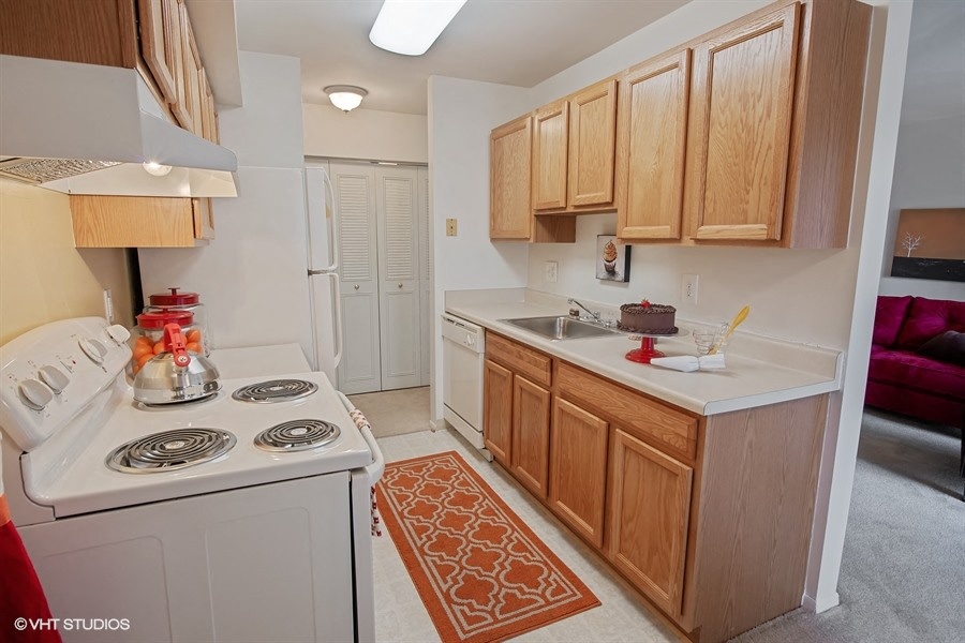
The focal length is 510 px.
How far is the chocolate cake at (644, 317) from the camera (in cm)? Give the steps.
Edge pixels: (620, 315), (675, 319)
Actual size ≈ 22.8 cm
Size in the image = √((675 - 620)² + (319 - 315)²) = 55 px
Distance = focal length · actual size / size in the image = 510 · 22.8 / 55 = 211.4 cm
